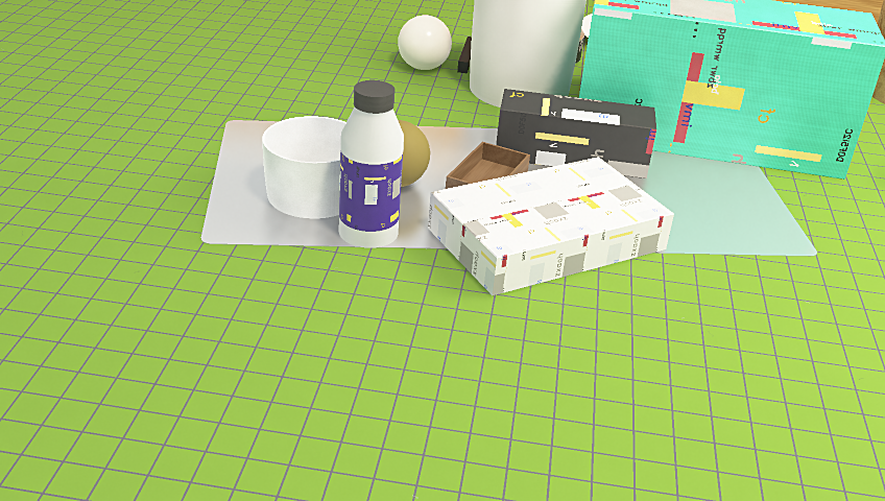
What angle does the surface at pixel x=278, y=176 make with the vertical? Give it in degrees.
3
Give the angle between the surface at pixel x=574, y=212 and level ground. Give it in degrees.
0
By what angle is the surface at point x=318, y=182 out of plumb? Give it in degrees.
2
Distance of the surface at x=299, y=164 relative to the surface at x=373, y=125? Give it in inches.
3.2
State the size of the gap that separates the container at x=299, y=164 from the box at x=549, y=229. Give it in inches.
2.5
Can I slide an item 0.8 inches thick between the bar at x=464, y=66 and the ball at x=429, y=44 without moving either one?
nope
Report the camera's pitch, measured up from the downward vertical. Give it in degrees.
57
